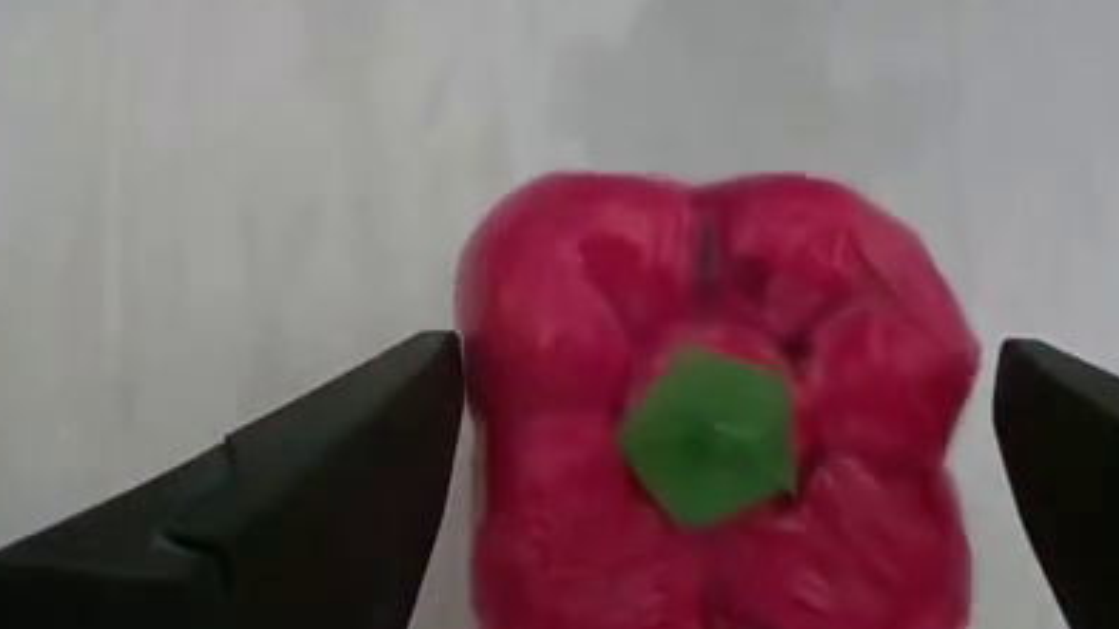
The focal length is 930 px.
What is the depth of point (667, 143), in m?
0.18
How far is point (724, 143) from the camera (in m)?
0.18
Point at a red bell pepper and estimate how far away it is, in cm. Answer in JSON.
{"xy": [721, 434], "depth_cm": 8.9}
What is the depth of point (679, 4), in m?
0.19
